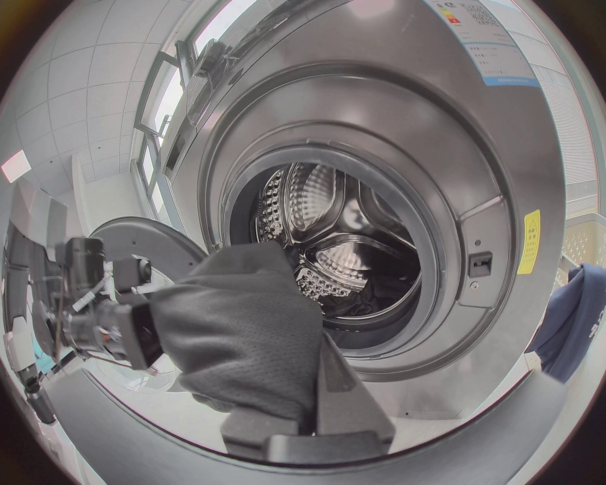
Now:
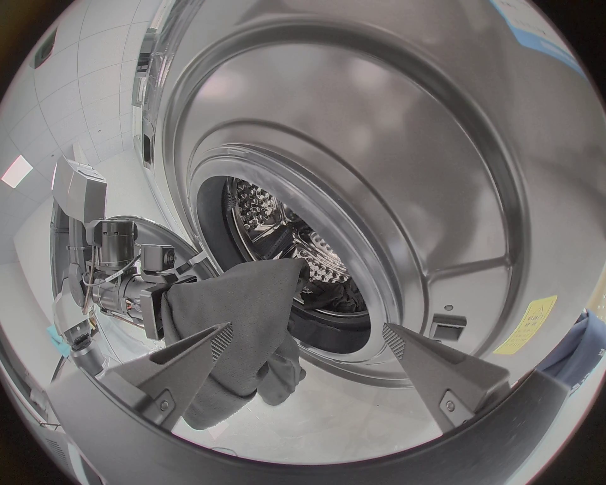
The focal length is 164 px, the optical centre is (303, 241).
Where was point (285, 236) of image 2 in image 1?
[293, 255]
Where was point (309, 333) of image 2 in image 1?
[335, 339]
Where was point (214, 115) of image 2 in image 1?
[296, 115]
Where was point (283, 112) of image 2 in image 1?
[367, 119]
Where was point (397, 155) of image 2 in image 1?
[434, 144]
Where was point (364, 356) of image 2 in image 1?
[408, 333]
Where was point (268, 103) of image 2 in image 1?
[355, 112]
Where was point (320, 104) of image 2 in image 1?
[393, 117]
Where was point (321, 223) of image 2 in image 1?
[390, 188]
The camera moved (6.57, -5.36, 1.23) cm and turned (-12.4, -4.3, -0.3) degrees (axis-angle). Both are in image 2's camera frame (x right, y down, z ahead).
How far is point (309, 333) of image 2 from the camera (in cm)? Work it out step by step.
In image 1: (335, 339)
Lens distortion: too large to triangulate
Depth by eye ≈ 27.9 cm
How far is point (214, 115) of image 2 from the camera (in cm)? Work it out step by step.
In image 1: (296, 115)
Lens distortion: too large to triangulate
Depth by eye ≈ 8.8 cm
